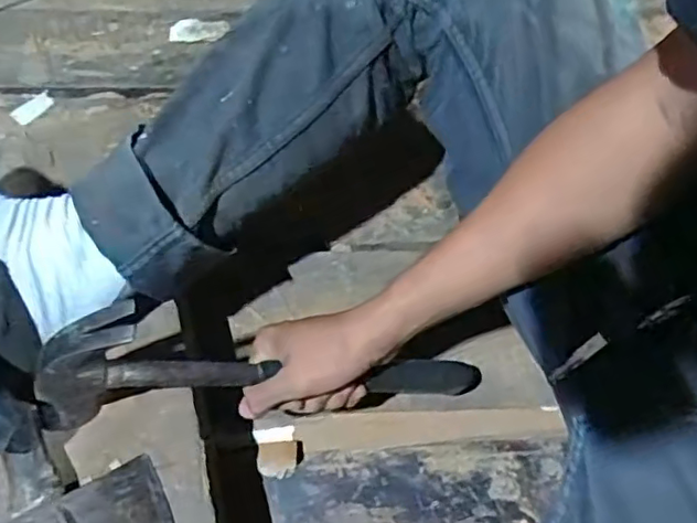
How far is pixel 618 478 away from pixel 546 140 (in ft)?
0.649

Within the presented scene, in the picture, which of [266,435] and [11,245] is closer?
[11,245]

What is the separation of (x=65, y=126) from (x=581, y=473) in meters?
0.602

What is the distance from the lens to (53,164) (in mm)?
668

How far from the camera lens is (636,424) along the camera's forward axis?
35.8cm

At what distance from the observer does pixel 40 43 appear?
739 mm

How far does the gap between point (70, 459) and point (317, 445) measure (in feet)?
0.636

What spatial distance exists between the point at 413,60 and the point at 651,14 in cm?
44.8

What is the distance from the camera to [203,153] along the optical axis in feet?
1.456

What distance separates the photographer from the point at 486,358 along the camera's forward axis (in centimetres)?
58.8

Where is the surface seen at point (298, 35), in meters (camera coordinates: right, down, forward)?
(-0.036, -0.162, 0.460)

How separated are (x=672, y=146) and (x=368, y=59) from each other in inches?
8.53

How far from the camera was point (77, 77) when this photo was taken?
716 mm

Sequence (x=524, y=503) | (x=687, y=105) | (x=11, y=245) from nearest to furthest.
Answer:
1. (x=687, y=105)
2. (x=11, y=245)
3. (x=524, y=503)

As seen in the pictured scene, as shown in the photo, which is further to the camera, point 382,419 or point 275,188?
point 382,419

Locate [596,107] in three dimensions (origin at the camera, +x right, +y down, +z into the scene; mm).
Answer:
(142, -89, 369)

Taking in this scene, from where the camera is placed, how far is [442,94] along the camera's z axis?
47.0 centimetres

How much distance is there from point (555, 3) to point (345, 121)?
16.5 cm

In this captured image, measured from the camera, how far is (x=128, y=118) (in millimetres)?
702

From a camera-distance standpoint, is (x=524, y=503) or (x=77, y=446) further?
(x=524, y=503)

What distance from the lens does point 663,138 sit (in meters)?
0.340

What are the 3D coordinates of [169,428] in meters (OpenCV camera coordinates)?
(-0.129, 0.121, 0.463)

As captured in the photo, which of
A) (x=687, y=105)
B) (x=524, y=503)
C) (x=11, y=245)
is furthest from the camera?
(x=524, y=503)
